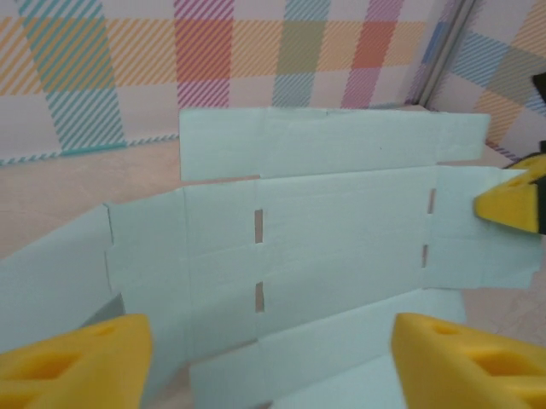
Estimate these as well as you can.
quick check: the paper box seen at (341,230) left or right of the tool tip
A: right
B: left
A: right
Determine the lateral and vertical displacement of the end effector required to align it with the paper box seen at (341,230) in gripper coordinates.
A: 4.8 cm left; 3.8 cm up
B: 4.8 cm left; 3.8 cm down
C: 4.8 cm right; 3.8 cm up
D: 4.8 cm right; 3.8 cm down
D: 4.8 cm right; 3.8 cm down
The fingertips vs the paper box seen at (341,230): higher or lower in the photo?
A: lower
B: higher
A: lower
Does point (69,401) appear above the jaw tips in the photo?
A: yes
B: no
B: no
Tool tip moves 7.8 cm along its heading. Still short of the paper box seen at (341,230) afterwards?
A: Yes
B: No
A: Yes
